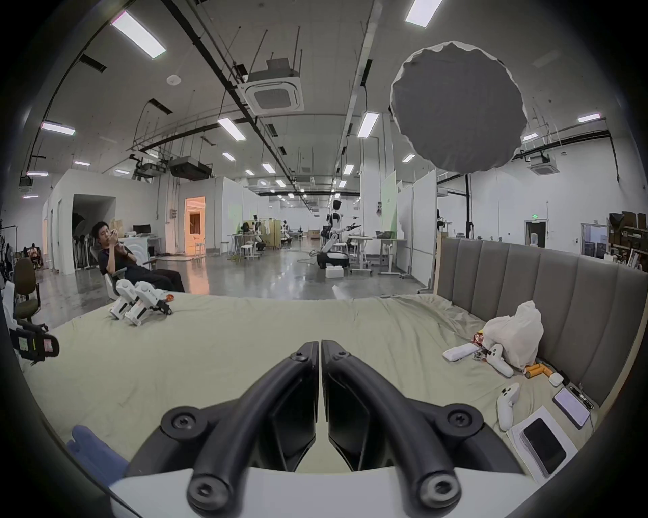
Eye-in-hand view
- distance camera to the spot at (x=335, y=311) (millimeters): 870
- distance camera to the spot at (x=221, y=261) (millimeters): 5142
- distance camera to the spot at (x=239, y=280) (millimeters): 3383
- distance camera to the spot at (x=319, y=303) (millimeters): 977
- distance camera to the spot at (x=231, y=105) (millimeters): 3439
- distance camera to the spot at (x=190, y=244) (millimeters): 6280
